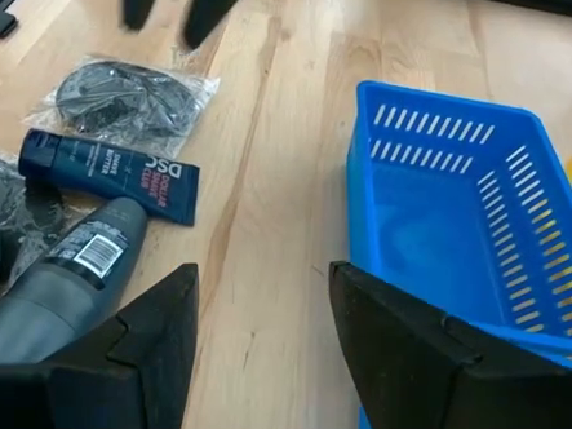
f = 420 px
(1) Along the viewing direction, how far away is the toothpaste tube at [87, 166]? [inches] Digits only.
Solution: 9.3
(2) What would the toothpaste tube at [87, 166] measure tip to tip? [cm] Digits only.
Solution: 10.2
